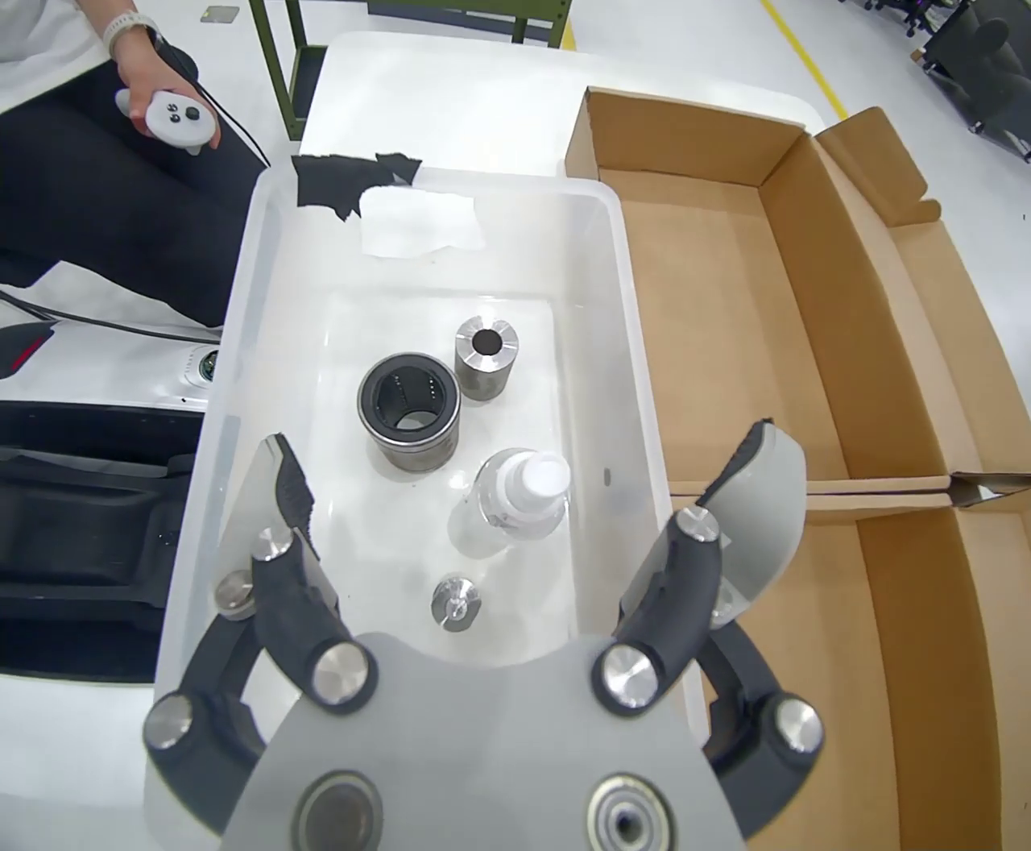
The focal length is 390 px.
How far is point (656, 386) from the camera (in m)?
0.285
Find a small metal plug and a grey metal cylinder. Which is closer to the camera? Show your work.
Small metal plug: at (457, 603), depth ≈ 18.3 cm
Grey metal cylinder: at (486, 360), depth ≈ 22.4 cm
Comparison: 18.3 < 22.4
Answer: small metal plug
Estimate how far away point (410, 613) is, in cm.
22.1
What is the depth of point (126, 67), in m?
0.361
